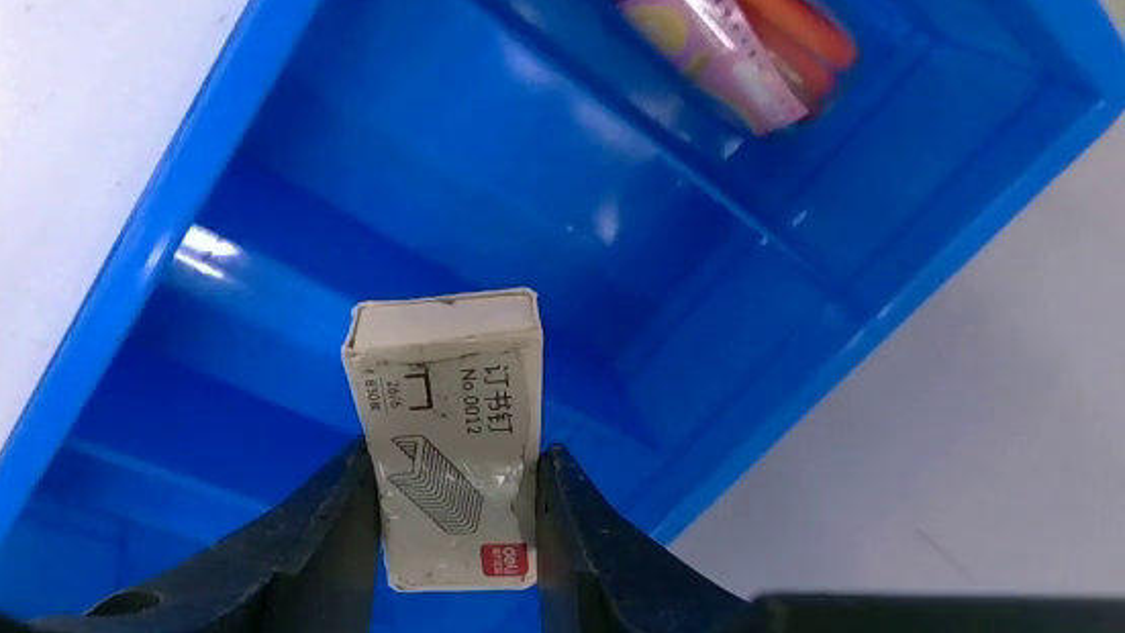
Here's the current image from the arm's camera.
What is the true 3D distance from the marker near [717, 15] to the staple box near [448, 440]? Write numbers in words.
six inches

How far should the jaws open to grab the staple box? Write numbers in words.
one inch

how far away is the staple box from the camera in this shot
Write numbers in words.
five inches

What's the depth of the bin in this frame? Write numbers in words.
ten inches

